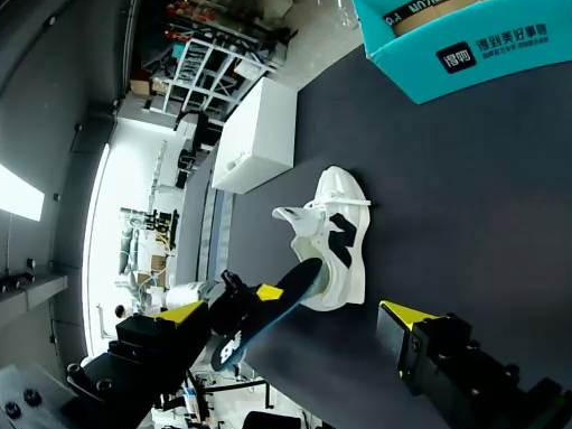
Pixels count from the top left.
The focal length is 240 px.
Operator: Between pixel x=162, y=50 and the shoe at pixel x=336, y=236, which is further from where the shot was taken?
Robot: pixel x=162, y=50
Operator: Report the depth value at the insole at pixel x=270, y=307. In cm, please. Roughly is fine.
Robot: 35 centimetres
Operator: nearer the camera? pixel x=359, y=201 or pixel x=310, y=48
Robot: pixel x=359, y=201
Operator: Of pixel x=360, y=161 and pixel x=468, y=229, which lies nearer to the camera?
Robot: pixel x=468, y=229
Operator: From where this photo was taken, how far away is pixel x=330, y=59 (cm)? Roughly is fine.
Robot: 198 centimetres
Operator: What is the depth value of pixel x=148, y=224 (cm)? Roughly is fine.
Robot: 167 centimetres
